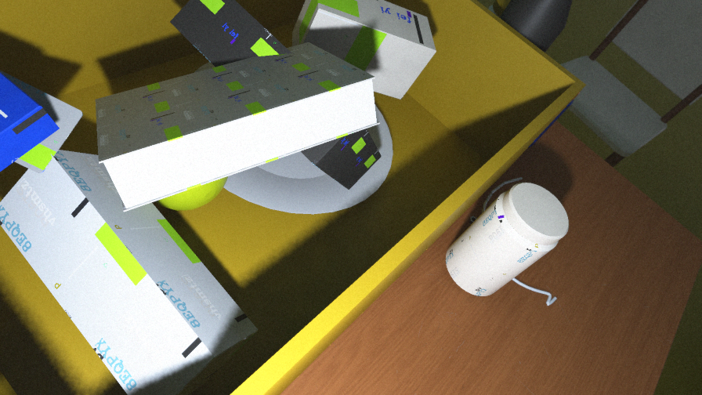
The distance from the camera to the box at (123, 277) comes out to thirty-two centimetres.
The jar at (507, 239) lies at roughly forty-four centimetres from the camera.
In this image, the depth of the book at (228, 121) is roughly twenty-nine centimetres.
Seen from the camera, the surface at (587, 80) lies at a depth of one hundred eighty-two centimetres.
